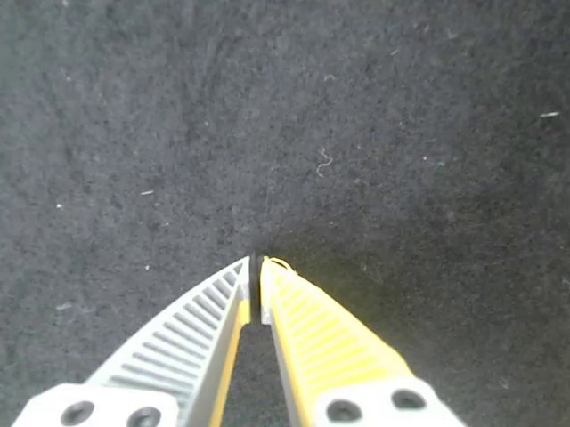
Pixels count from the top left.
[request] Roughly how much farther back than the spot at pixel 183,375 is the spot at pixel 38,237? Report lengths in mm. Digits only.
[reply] 44
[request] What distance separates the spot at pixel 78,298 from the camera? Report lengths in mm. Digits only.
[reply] 130
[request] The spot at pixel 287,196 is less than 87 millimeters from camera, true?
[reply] no
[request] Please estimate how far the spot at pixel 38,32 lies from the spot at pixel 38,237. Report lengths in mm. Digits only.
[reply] 59
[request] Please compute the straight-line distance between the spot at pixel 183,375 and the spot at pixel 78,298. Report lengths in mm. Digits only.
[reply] 67
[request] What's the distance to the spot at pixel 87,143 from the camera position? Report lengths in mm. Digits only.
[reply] 116
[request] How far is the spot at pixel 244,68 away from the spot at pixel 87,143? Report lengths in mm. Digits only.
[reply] 50
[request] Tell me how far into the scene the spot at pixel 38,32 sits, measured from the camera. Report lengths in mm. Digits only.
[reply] 108
